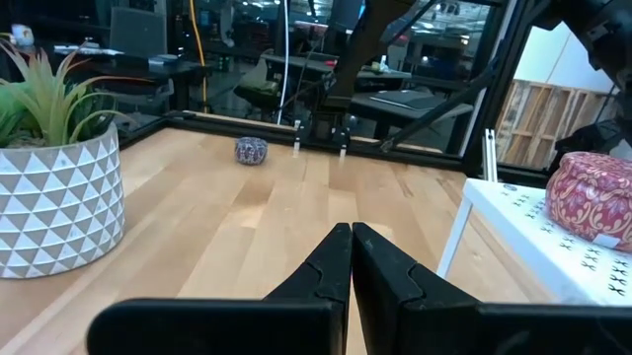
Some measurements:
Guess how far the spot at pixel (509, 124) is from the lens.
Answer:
3.36 m
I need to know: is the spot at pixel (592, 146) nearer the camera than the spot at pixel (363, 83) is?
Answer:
yes
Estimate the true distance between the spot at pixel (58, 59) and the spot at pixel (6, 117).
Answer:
1.97 m
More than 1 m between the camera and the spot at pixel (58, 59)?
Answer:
yes
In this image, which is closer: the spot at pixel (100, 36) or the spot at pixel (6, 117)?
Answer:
the spot at pixel (6, 117)
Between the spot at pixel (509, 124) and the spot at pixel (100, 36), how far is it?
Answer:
4.26 m
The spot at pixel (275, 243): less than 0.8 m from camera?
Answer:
yes
